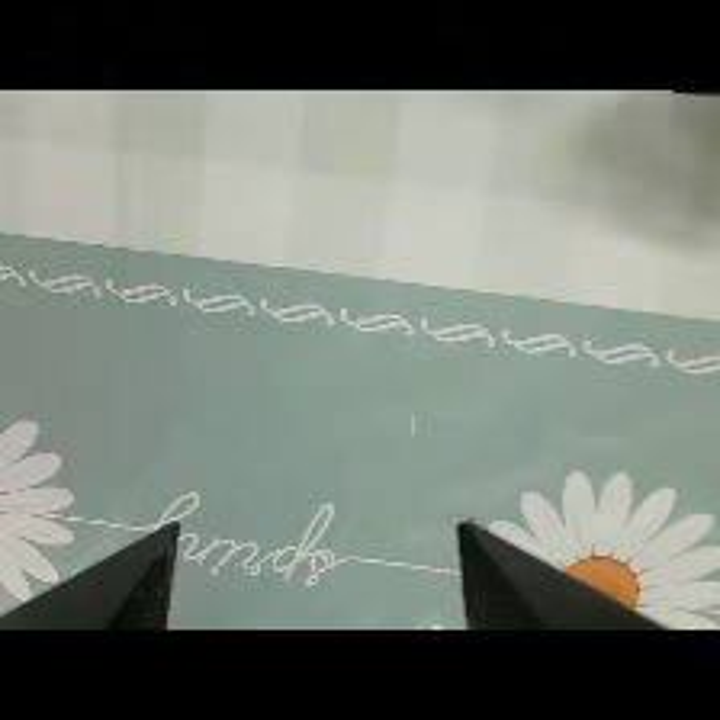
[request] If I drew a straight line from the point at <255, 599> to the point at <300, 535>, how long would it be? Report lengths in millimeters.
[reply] 45 mm.
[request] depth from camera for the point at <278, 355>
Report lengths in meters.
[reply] 0.346 m.
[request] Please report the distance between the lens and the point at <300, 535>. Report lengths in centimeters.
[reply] 37.5 cm.
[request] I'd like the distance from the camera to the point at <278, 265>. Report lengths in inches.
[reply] 13.1 in.
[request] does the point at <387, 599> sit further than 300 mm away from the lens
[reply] Yes.
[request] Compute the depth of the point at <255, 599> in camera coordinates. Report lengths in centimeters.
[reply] 38.8 cm.
